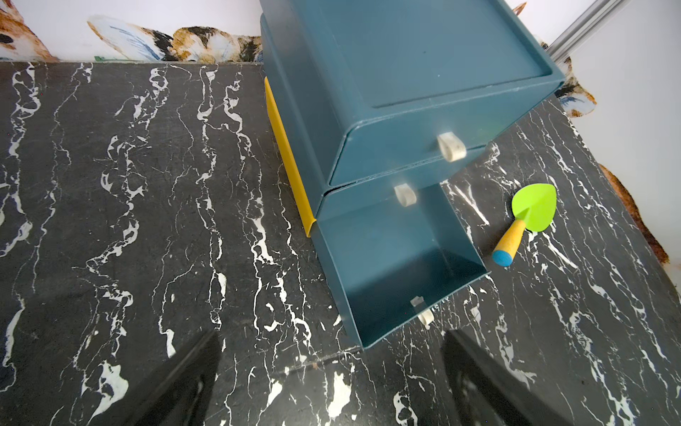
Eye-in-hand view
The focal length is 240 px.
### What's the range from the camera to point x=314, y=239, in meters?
Its depth is about 0.308 meters.

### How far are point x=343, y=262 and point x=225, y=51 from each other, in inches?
~15.5 inches

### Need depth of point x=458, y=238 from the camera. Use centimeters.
That's 32.6 centimeters.

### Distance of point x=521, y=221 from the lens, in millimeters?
Estimated at 397 millimeters.

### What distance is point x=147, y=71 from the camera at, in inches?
The depth is 14.6 inches.

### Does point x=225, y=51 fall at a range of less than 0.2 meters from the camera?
no

